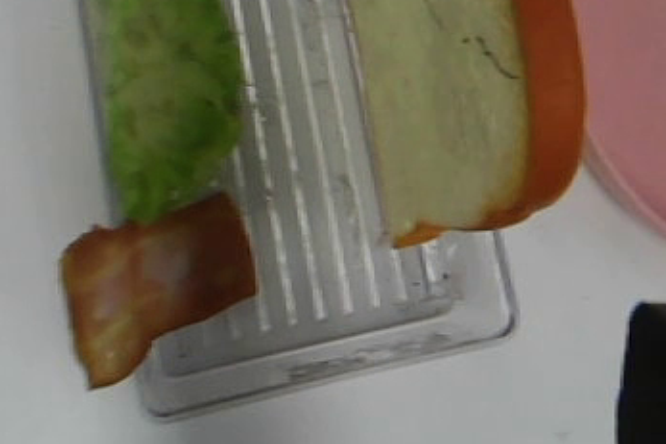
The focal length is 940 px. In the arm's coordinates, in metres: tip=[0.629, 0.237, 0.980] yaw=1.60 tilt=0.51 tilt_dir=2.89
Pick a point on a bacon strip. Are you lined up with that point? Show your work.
Bacon strip: pixel (112, 262)
Spot straight below the gripper: (184, 290)
Offset right in the image ≈ -0.026 m
Offset up in the image ≈ 0.012 m
Image right, in the arm's axes = (cos(yaw), sin(yaw)) = (cos(1.60), sin(1.60)) = (-0.029, 1.000)
Image up, in the arm's axes = (-sin(yaw), cos(yaw)) = (-1.000, -0.029)
Move = offset right * image right + offset up * image up = -0.026 * (-0.029, 1.000) + 0.012 * (-1.000, -0.029) = (-0.011, -0.026) m
Goal = tip + move = (0.629, 0.237) + (-0.011, -0.026) = (0.618, 0.211) m
Distance to move = sqrt((-0.011)^2 + (-0.026)^2) = 0.028 m
Lined up (within 0.02 m)? 0.028 >= 0.02, so no
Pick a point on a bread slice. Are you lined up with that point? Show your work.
Bread slice: pixel (461, 8)
Spot straight below the gripper: (184, 290)
Offset right in the image ≈ 0.076 m
Offset up in the image ≈ 0.089 m
Image right, in the arm's axes = (cos(yaw), sin(yaw)) = (cos(1.60), sin(1.60)) = (-0.029, 1.000)
Image up, in the arm's axes = (-sin(yaw), cos(yaw)) = (-1.000, -0.029)
Move = offset right * image right + offset up * image up = 0.076 * (-0.029, 1.000) + 0.089 * (-1.000, -0.029) = (-0.091, 0.073) m
Goal = tip + move = (0.629, 0.237) + (-0.091, 0.073) = (0.538, 0.310) m
Distance to move = sqrt((-0.091)^2 + 0.073^2) = 0.117 m
Lined up (within 0.02 m)? 0.117 >= 0.02, so no
